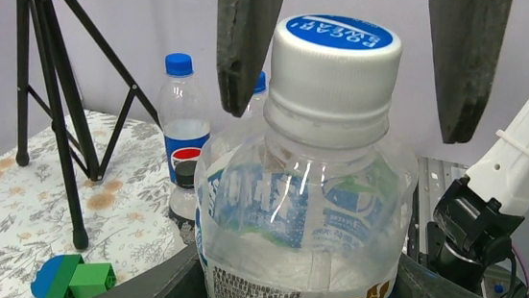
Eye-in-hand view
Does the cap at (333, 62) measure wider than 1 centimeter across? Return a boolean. True
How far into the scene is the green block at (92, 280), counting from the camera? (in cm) The camera is 43.0 centimeters from the green block at (92, 280).
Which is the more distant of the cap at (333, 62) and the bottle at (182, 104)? The bottle lies farther out.
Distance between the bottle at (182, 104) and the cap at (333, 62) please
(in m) Best guess: 0.416 meters.
